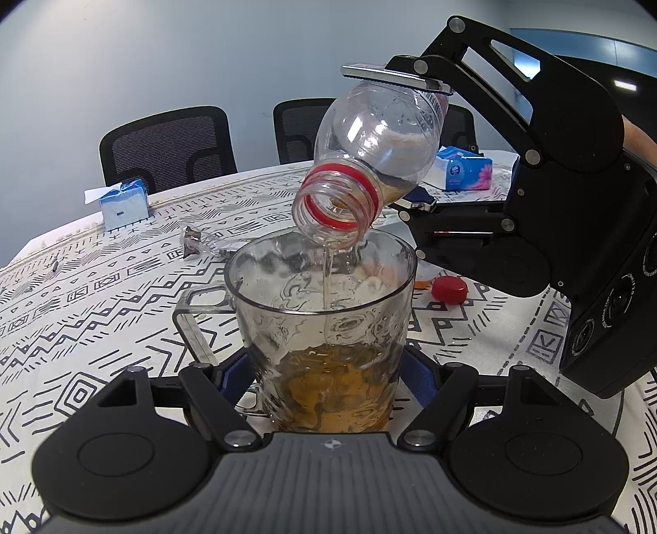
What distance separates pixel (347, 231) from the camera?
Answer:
About 119 millimeters.
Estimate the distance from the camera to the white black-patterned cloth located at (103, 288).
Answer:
About 302 millimeters.
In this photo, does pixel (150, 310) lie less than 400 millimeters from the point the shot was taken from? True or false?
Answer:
True.
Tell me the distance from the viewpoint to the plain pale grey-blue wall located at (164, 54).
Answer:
About 1101 millimeters.
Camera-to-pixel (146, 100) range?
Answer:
About 1172 millimeters.
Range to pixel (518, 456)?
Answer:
About 50 millimeters.
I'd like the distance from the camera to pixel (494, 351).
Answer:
About 197 millimeters.
